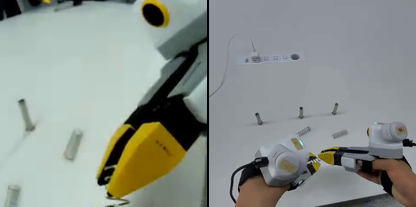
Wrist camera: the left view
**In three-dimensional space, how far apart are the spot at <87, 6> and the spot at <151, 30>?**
Around 55.9 inches.

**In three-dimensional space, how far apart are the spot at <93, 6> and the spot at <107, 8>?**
Around 6.5 inches.

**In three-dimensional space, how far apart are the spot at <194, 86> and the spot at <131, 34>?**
Around 27.2 inches.

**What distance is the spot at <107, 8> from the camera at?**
Around 49.9 inches.

